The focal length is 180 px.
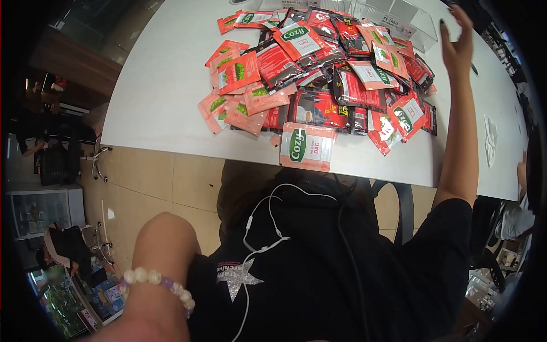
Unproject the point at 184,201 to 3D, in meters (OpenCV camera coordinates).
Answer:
(-0.595, 0.204, 1.062)

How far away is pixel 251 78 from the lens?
24.3 centimetres

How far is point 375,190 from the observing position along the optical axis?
601 millimetres

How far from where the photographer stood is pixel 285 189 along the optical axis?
0.413 m

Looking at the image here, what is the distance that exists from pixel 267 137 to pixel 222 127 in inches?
3.05

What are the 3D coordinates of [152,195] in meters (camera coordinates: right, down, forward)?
(-0.903, 0.188, 1.089)

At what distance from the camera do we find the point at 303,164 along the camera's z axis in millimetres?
258

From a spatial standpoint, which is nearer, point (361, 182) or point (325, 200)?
point (325, 200)

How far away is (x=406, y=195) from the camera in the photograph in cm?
38.2

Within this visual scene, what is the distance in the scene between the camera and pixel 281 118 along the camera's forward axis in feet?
0.822

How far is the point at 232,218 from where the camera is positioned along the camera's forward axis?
478 millimetres

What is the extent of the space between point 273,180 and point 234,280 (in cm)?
34.6

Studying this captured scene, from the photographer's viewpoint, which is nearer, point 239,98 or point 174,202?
point 239,98

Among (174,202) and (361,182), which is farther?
(174,202)

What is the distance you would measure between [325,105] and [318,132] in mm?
43

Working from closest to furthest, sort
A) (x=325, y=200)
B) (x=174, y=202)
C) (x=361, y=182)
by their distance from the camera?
(x=325, y=200) < (x=361, y=182) < (x=174, y=202)

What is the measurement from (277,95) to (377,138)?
0.564 ft

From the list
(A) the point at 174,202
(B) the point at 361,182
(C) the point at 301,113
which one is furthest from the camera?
(A) the point at 174,202

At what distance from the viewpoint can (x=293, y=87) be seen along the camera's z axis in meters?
0.244

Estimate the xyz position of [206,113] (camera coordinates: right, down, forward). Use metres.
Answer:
(-0.115, -0.101, 0.279)

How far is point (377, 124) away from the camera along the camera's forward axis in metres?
0.231

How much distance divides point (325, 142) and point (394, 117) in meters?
0.133

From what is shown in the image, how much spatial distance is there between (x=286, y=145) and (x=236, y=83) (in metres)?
0.129
